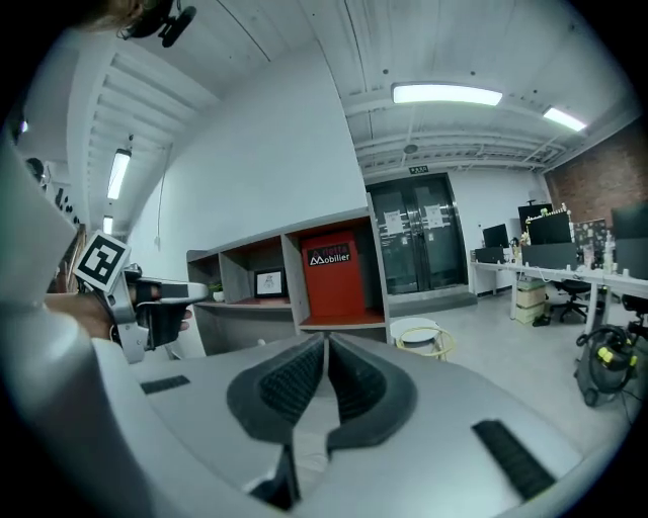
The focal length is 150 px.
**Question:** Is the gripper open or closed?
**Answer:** Nearly closed, fingertips together

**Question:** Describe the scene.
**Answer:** This is a wide-angle view of an office or workshop with white walls and ceiling lights, seen over a gripper with dark ribbed fingers. Ahead is a grey shelf unit holding a framed picture and a red panel with lettering, with dark glass doors beyond it. Desks with monitors stand on the right near a brick wall, and on the left a hand holds a device with a black-and-white square marker.

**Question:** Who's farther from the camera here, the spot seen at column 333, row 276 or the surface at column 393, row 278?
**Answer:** the surface at column 393, row 278

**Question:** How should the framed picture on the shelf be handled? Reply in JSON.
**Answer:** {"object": "framed picture", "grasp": "hold the frame by its side edges", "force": "gentle", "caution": "avoid pressing on the front and keep it upright"}

